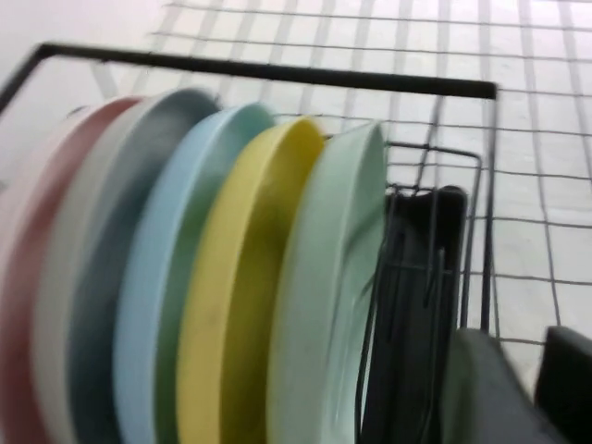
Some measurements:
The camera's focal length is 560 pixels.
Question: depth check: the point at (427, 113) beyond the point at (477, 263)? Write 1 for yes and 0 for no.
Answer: 1

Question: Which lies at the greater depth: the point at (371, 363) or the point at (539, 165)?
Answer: the point at (539, 165)

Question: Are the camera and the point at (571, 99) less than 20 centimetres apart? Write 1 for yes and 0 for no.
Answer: 0

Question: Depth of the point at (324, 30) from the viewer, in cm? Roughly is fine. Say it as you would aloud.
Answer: fifty-nine centimetres

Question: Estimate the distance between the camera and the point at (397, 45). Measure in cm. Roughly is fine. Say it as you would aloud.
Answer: fifty-eight centimetres

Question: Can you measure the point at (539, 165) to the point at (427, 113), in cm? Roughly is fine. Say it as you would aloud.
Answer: ten centimetres

